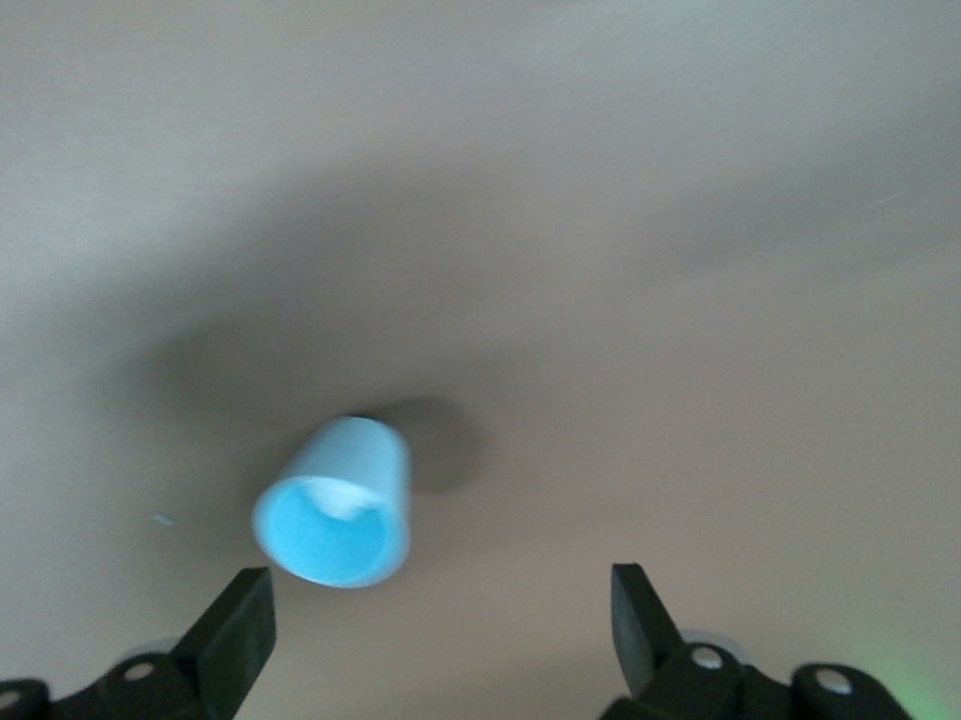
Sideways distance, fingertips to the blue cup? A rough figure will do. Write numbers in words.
Eight centimetres to the left
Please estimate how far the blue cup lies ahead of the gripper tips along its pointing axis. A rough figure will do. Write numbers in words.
Seventeen centimetres
